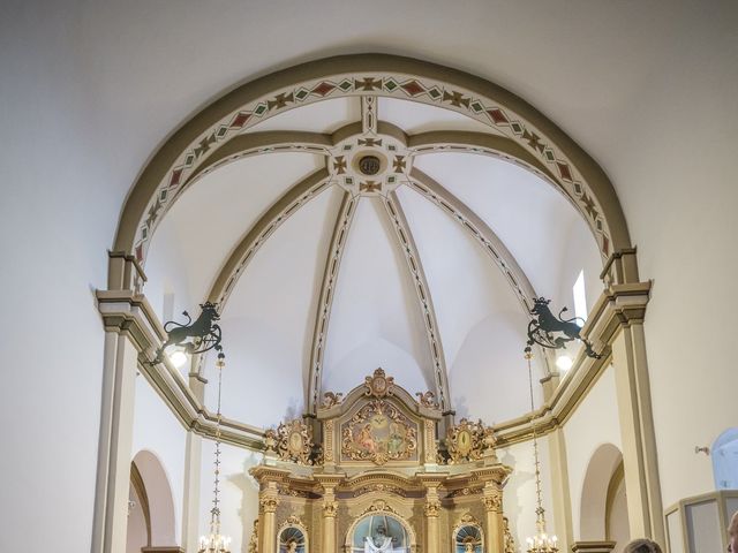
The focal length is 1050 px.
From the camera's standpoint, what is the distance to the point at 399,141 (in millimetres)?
14719

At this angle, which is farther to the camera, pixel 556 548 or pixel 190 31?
pixel 556 548

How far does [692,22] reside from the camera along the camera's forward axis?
8.57 m

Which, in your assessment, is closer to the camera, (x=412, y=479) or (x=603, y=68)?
(x=603, y=68)

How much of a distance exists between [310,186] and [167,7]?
21.0 ft

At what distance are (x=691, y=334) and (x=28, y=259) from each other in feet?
18.4

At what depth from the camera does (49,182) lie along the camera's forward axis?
8.88m

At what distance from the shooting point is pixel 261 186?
15.7m

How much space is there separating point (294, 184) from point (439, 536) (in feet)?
20.9

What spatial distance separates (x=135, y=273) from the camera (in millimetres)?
11312

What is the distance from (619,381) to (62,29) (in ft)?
21.4

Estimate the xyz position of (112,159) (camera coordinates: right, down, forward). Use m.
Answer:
(-2.61, -1.19, 10.71)

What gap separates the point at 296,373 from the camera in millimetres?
18641

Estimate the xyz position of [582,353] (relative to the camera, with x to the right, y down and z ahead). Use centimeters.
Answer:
(273, 98, 1341)

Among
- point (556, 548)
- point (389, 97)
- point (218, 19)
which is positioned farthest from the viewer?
point (556, 548)

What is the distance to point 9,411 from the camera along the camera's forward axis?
26.0ft

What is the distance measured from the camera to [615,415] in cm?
1291

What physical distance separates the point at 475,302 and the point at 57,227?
10.0 metres

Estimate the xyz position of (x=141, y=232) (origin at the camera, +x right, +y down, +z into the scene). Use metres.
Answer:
(-2.49, -0.49, 11.51)

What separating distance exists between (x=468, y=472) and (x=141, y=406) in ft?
20.8

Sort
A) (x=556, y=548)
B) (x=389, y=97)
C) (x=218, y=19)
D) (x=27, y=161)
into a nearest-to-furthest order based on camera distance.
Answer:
(x=27, y=161), (x=218, y=19), (x=389, y=97), (x=556, y=548)

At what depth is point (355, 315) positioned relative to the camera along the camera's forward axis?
61.6ft
